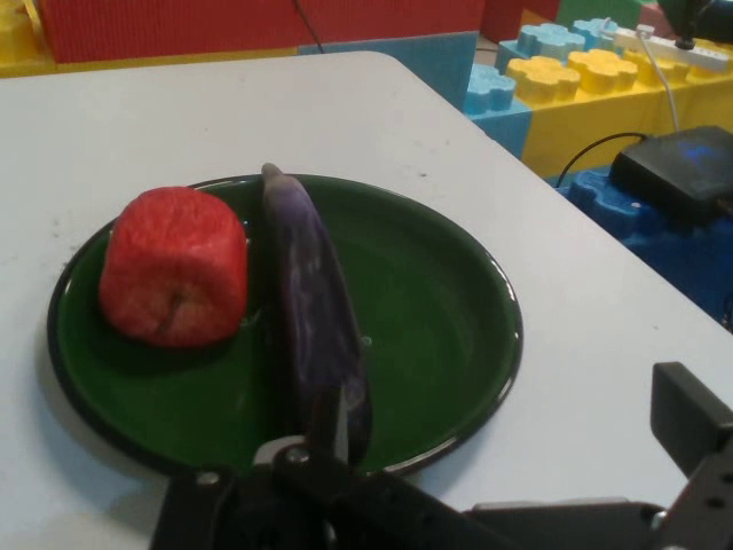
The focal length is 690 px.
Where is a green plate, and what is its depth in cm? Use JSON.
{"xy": [436, 308], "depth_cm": 37.7}
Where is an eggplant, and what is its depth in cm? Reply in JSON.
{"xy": [326, 352], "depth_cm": 29.8}
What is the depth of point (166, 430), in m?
0.30
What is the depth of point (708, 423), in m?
0.14
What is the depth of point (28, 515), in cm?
26.8
